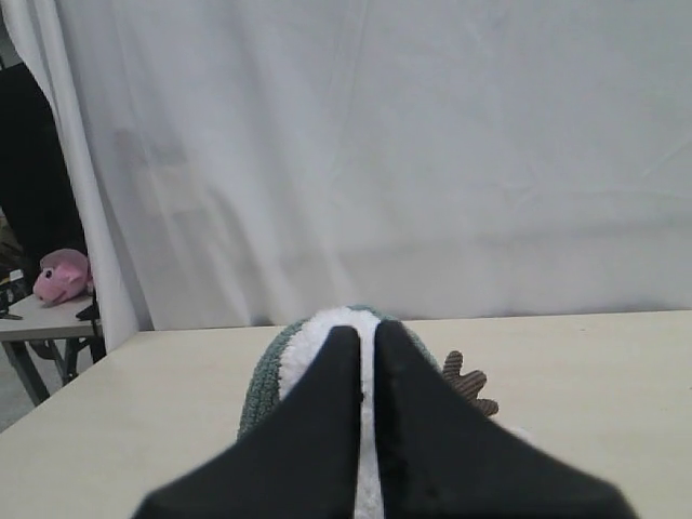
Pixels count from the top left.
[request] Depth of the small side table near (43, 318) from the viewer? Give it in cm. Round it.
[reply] 121 cm.
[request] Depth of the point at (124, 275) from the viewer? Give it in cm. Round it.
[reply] 95 cm.
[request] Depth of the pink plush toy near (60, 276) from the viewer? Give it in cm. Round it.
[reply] 124 cm.
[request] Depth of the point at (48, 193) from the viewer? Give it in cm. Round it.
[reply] 120 cm.
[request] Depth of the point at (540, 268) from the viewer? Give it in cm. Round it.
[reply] 72 cm.
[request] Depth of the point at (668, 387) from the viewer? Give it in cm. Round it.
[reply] 54 cm.
